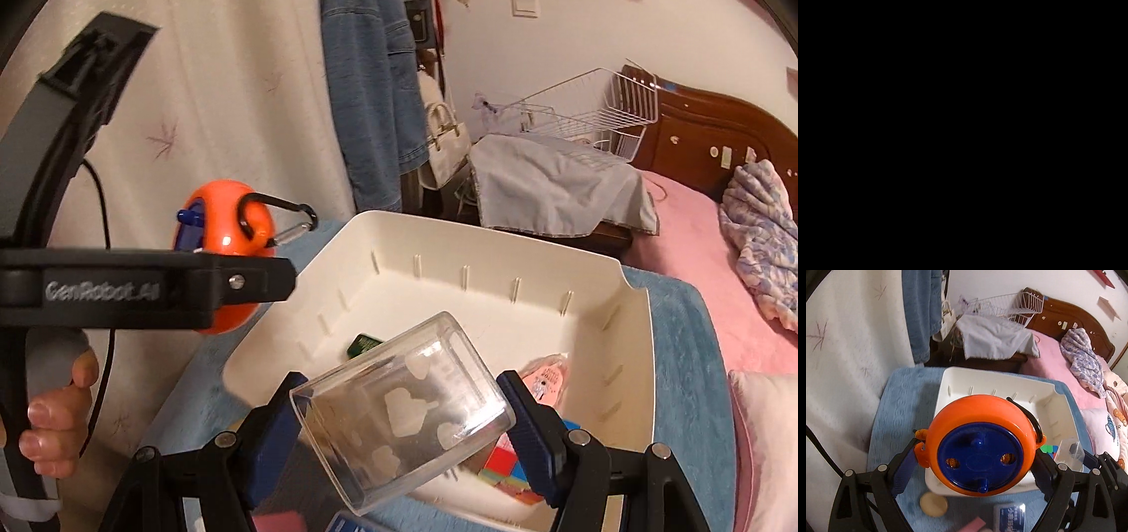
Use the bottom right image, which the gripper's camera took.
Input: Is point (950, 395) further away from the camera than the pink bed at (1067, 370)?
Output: Nope
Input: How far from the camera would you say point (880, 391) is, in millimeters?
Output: 369 mm
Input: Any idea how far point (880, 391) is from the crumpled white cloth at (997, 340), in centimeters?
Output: 68.4 cm
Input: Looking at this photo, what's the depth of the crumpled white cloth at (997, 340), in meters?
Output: 0.744 m
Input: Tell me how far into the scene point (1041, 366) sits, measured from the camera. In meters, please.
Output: 0.703 m
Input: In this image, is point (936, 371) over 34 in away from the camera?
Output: Nope
